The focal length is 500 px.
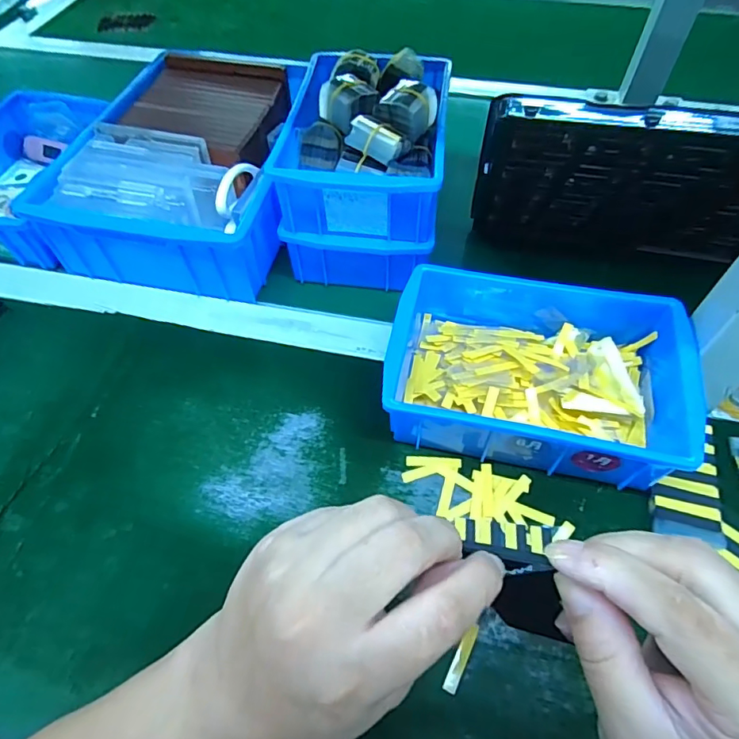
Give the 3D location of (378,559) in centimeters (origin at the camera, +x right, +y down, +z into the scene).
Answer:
(0.3, 6.1, 16.2)

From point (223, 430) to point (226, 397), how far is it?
3.2cm

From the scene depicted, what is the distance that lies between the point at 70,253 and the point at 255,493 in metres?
0.30

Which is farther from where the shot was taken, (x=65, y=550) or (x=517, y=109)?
(x=65, y=550)

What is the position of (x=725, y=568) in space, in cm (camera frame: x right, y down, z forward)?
(11.6, 6.5, 16.3)

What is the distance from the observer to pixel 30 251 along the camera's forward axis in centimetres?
47.7

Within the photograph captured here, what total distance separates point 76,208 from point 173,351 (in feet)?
0.48

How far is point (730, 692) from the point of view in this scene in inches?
5.71

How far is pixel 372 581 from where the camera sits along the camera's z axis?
0.16m

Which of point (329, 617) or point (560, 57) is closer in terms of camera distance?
point (329, 617)

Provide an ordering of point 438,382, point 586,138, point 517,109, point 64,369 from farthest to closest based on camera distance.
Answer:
point 64,369 > point 438,382 > point 586,138 > point 517,109

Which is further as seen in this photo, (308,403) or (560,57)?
(560,57)

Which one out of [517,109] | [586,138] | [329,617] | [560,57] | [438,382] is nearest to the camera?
[329,617]

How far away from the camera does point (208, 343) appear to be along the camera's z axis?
0.43 meters

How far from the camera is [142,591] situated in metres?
0.32

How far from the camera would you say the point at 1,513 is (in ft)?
1.14

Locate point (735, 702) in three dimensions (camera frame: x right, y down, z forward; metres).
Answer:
(0.106, 0.096, 0.145)

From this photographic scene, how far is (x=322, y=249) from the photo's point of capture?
1.420ft

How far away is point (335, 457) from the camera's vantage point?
370 mm

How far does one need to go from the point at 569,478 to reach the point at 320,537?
242 millimetres

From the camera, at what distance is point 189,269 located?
44.0cm

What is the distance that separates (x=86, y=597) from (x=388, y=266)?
13.02 inches

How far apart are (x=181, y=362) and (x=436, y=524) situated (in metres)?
0.31
